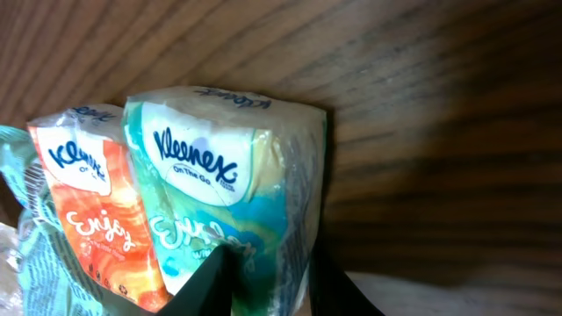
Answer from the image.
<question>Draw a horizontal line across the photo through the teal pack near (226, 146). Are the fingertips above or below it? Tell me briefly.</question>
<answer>In the photo, the fingertips are below the teal pack near (226, 146).</answer>
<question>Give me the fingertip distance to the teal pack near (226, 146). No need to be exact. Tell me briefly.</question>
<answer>roughly 5 centimetres</answer>
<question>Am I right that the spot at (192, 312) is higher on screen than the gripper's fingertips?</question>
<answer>no</answer>
